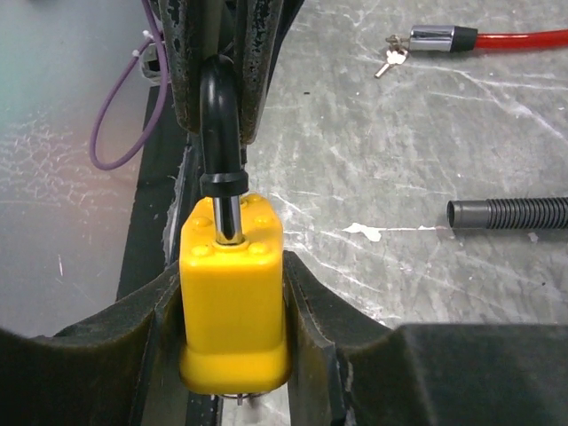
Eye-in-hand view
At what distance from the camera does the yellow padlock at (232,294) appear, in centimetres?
That's 8.5 cm.
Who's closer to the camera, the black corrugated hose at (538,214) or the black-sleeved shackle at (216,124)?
The black-sleeved shackle is in front.
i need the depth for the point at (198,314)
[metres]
Depth: 0.086 m.
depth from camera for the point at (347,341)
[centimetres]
6.9 cm.
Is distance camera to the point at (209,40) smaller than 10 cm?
Yep.
